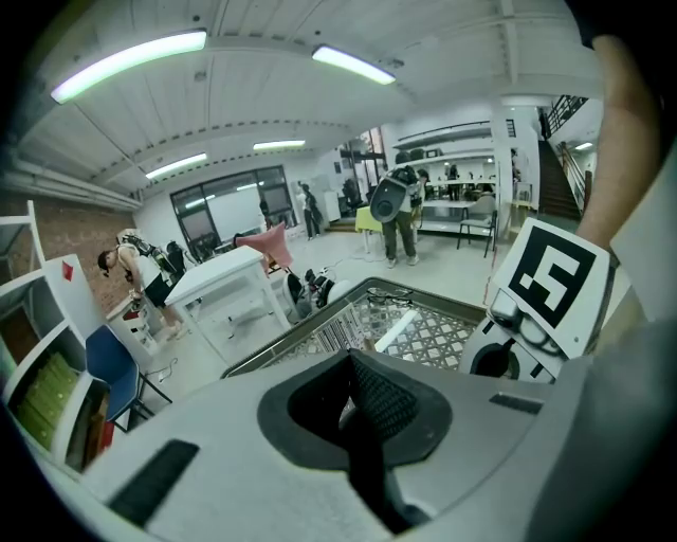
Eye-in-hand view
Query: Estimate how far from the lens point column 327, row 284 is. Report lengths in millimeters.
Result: 1234 millimeters
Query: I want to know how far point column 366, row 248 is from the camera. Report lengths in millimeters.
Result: 2681 millimeters
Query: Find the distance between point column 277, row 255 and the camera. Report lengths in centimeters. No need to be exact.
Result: 195 centimeters
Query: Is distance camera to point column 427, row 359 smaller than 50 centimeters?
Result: yes
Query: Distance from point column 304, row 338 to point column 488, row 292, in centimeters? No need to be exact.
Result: 170 centimeters
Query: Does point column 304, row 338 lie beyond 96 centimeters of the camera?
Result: no
